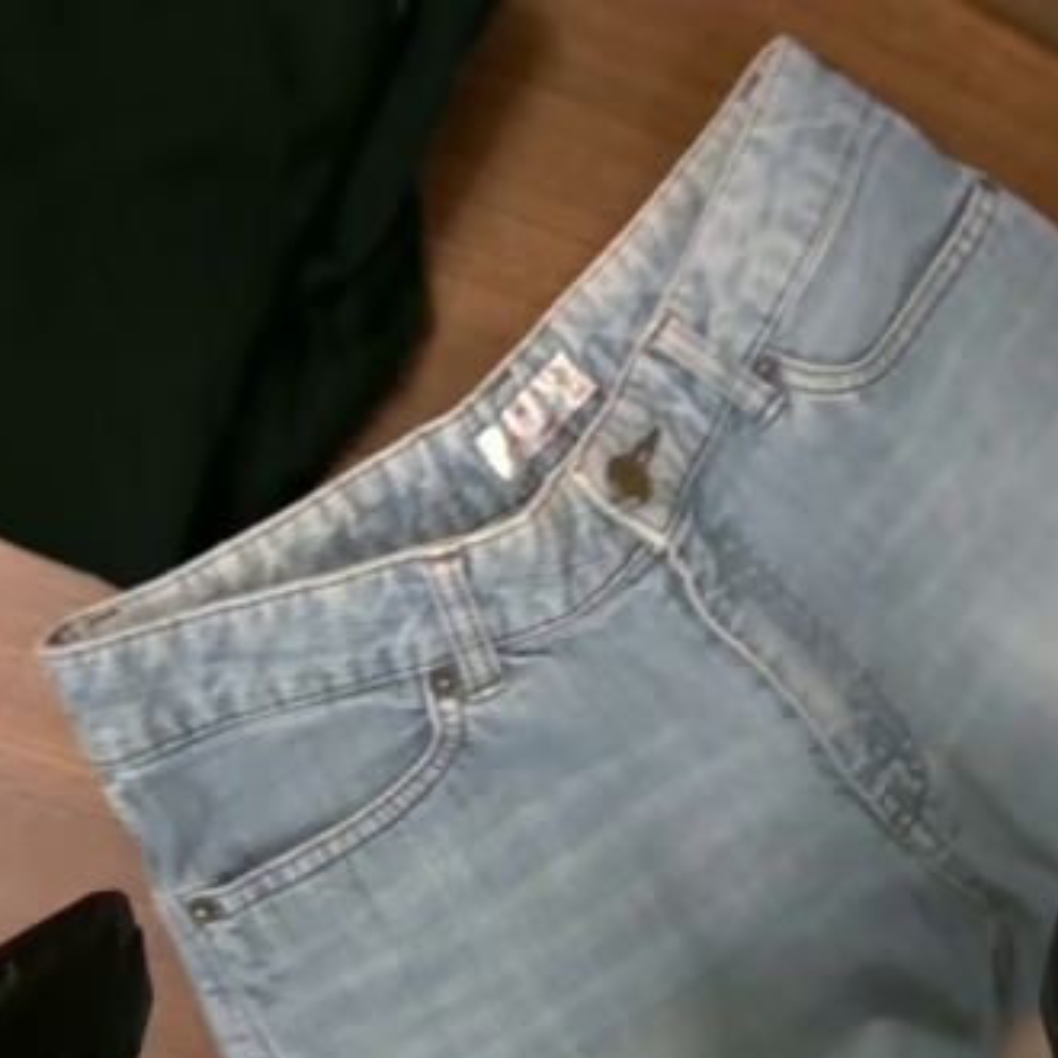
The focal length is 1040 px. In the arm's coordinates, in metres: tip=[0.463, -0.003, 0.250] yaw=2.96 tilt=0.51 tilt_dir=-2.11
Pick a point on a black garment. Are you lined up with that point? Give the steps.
Black garment: pixel (1, 235)
Going straight down, the gripper lands at: (456, 707)
Gap right in the image ≈ -0.129 m
Gap up in the image ≈ 0.135 m
Image right, in the arm's axes = (cos(yaw), sin(yaw)) = (cos(2.96), sin(2.96)) = (-0.984, 0.181)
Image up, in the arm's axes = (-sin(yaw), cos(yaw)) = (-0.181, -0.984)
Move = gap right × image right + gap up × image up = -0.129 × (-0.984, 0.181) + 0.135 × (-0.181, -0.984) = (0.103, -0.156) m
New position = tip + move = (0.463, -0.003) + (0.103, -0.156) = (0.566, -0.159) m
Distance to move = √(0.103² + (-0.156)²) = 0.187 m
Lined up (within 0.02 m)? 0.187 ≥ 0.02, so no
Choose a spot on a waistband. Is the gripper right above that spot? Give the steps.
Waistband: pixel (456, 546)
Going straight down, the gripper lands at: (456, 707)
Gap right in the image ≈ -0.003 m
Gap up in the image ≈ 0.047 m
Image right, in the arm's axes = (cos(yaw), sin(yaw)) = (cos(2.96), sin(2.96)) = (-0.984, 0.181)
Image up, in the arm's axes = (-sin(yaw), cos(yaw)) = (-0.181, -0.984)
Move = gap right × image right + gap up × image up = -0.003 × (-0.984, 0.181) + 0.047 × (-0.181, -0.984) = (-0.006, -0.047) m
New position = tip + move = (0.463, -0.003) + (-0.006, -0.047) = (0.457, -0.050) m
Distance to move = √((-0.006)² + (-0.047)²) = 0.047 m
Lined up (within 0.02 m)? 0.047 ≥ 0.02, so no
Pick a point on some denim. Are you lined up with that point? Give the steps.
Denim: pixel (636, 742)
Going straight down, the gripper lands at: (456, 707)
Gap right in the image ≈ 0.058 m
Gap up in the image ≈ -0.014 m
Image right, in the arm's axes = (cos(yaw), sin(yaw)) = (cos(2.96), sin(2.96)) = (-0.984, 0.181)
Image up, in the arm's axes = (-sin(yaw), cos(yaw)) = (-0.181, -0.984)
Move = gap right × image right + gap up × image up = 0.058 × (-0.984, 0.181) + (-0.014) × (-0.181, -0.984) = (-0.055, 0.024) m
New position = tip + move = (0.463, -0.003) + (-0.055, 0.024) = (0.408, 0.021) m
Distance to move = √((-0.055)² + 0.024²) = 0.060 m
Lined up (within 0.02 m)? 0.060 ≥ 0.02, so no
